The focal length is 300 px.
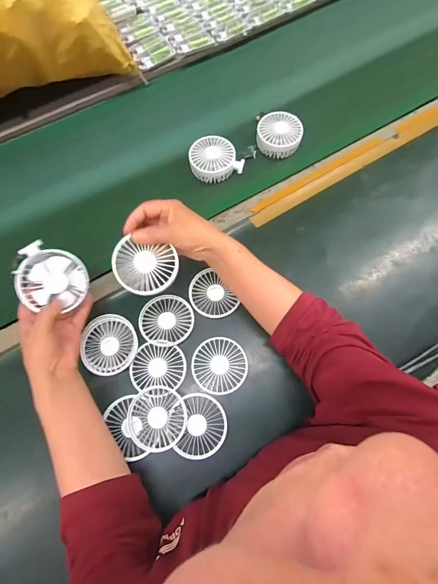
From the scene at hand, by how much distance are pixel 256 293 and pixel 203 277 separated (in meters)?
0.13

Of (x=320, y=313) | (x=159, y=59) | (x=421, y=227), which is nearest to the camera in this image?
(x=320, y=313)

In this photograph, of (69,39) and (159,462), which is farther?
(69,39)

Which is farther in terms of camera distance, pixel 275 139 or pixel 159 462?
pixel 275 139

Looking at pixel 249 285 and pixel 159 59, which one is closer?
pixel 249 285

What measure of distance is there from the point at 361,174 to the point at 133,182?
464mm

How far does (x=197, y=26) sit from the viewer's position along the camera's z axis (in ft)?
2.35

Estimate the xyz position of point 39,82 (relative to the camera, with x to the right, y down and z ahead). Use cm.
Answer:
(-38.4, -44.8, 64.0)

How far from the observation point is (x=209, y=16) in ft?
2.41

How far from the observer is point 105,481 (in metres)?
0.39

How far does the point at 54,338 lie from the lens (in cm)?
39.6

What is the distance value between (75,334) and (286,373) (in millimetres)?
325

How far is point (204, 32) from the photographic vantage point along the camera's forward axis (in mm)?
711

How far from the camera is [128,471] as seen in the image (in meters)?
0.41

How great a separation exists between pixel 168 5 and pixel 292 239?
707mm

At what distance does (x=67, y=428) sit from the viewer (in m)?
0.38

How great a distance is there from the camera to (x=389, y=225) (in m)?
0.55

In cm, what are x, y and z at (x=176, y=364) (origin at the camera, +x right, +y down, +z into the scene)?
(-6.7, 11.6, 47.5)

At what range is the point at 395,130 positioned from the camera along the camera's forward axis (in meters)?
0.61

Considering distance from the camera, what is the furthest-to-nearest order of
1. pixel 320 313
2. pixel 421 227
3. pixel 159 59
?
pixel 159 59 > pixel 421 227 > pixel 320 313

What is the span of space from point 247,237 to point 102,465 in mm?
416

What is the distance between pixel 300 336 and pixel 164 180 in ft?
1.39

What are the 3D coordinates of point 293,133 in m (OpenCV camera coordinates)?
(0.143, -0.306, 0.578)
